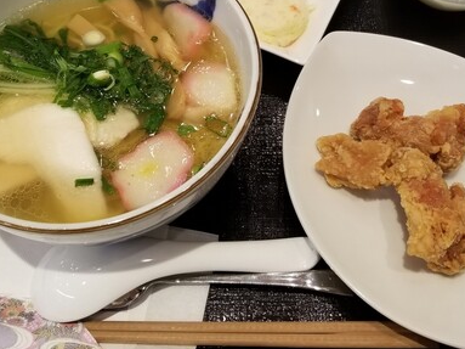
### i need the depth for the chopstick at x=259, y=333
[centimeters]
46.5 centimetres

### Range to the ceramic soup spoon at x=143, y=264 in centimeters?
47.7 centimetres

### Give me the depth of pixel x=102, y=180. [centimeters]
48.2 centimetres

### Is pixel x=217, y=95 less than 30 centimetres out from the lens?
no

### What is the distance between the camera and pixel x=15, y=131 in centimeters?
49.4 centimetres

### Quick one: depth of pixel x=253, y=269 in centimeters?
48.3 centimetres

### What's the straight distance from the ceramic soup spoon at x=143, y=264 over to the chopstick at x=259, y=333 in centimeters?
7.3 centimetres

